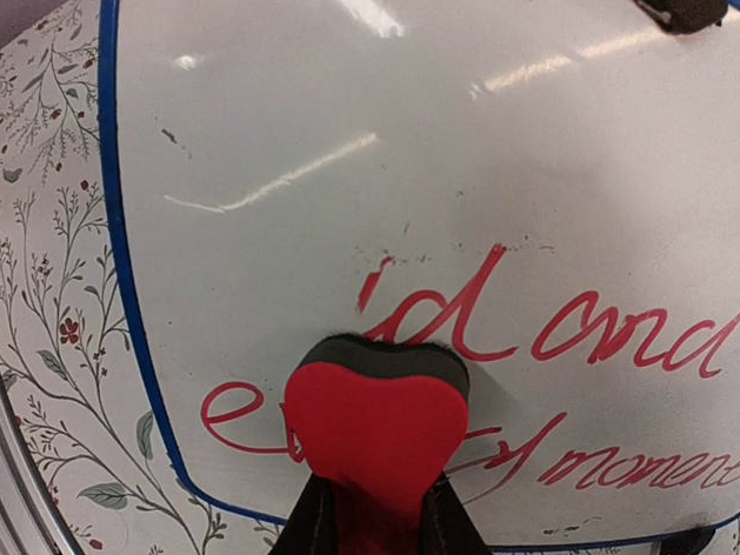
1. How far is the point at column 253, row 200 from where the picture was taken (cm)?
8.2
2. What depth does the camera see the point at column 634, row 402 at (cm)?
10.0
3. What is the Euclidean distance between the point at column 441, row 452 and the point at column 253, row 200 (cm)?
6.5
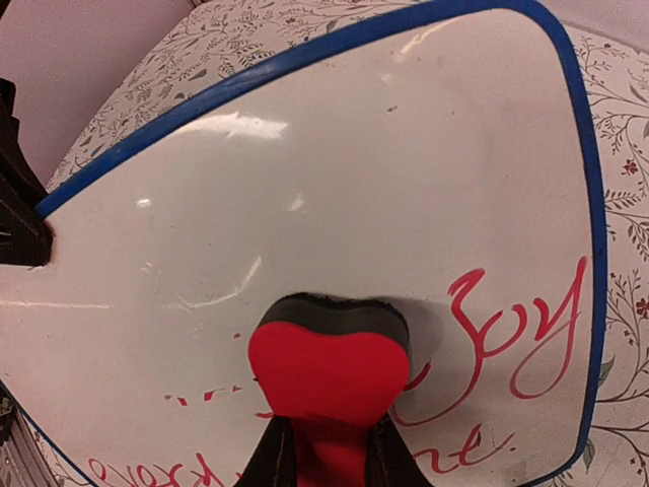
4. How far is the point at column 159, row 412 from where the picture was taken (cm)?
11.6
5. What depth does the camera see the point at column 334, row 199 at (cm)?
8.2
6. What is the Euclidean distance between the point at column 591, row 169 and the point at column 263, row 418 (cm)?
13.2
